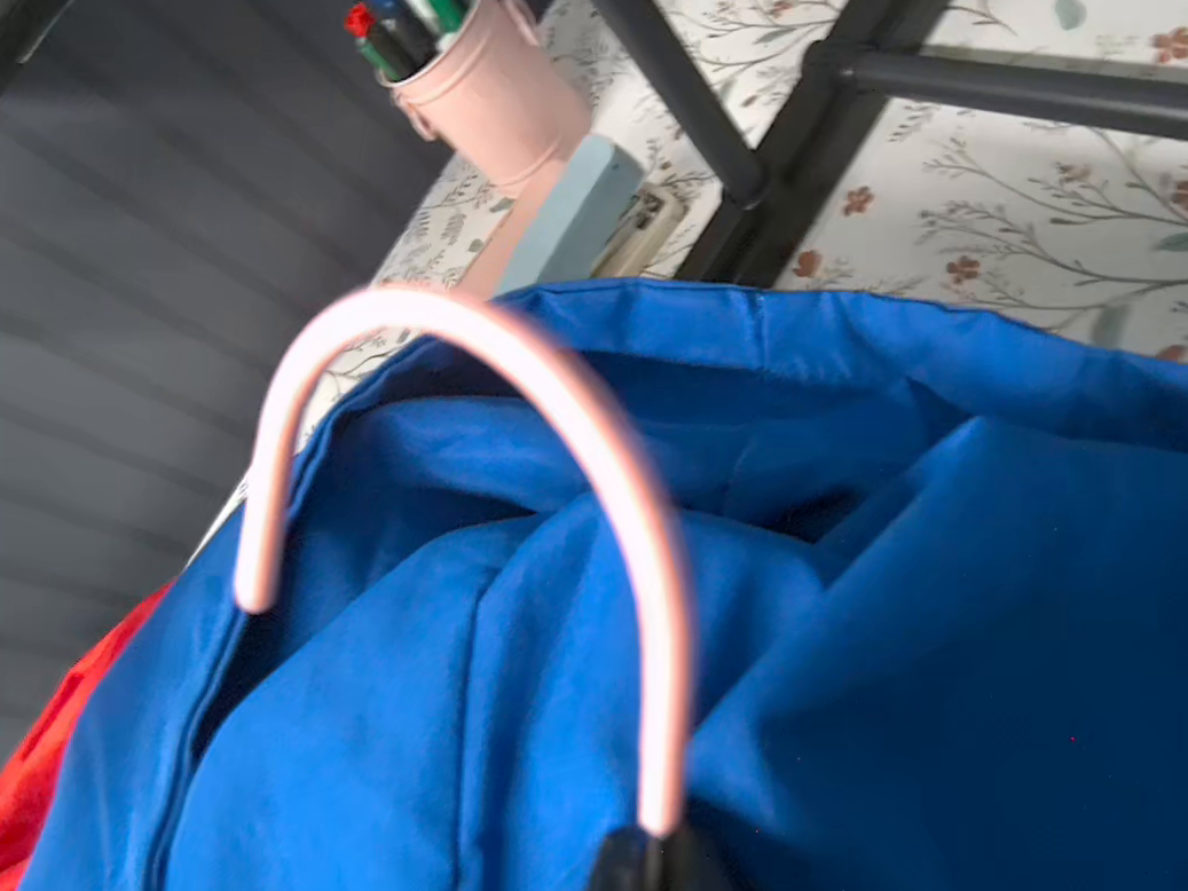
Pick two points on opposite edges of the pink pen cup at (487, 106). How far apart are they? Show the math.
Real size ~ 8.9 cm
Endpoints: (455, 149), (540, 36)
Size in the image = sqrt((540 - 455)**2 + (149 - 36)**2) = 141 px
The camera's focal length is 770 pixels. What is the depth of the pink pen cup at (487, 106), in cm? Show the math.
Depth = focal length * real size / size in the image = 770 * 8.9 / 141 = 48.6 cm
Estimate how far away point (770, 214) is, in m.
0.392
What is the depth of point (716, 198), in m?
0.462
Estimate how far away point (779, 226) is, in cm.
39.7
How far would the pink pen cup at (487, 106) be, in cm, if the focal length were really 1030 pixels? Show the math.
Depth = focal length * real size / size in the image = 1030 * 8.9 / 141 = 65.0 cm
